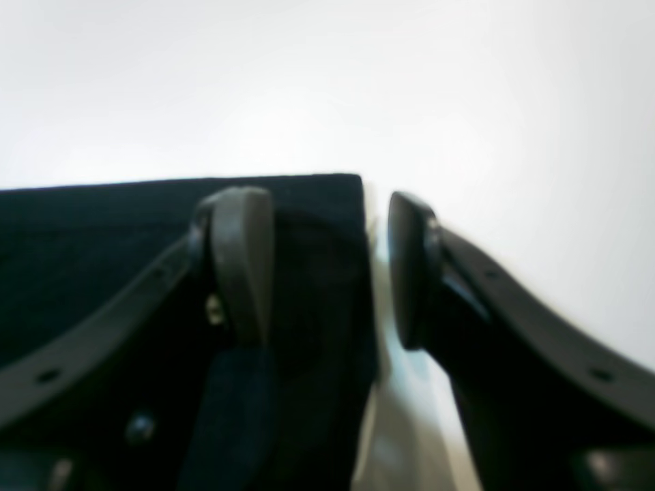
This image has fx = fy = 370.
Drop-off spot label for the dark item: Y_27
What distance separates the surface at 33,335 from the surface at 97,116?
7.6cm.
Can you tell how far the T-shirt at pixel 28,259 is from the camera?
11.9cm.
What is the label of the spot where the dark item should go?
Y_27
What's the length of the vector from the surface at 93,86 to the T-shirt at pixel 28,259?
6.5cm.
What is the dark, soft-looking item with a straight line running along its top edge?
A piece of fabric, possibly a garment
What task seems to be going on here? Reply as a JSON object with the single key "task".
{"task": "handling or folding a piece of fabric"}
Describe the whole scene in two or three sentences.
A two-fingered gripper is held over the corner of a dark piece of fabric with a hem-like line along its top edge. The fabric lies on a plain, pale surface that fills the rest of the view. The gripper's dark fingers are blurry in the foreground.
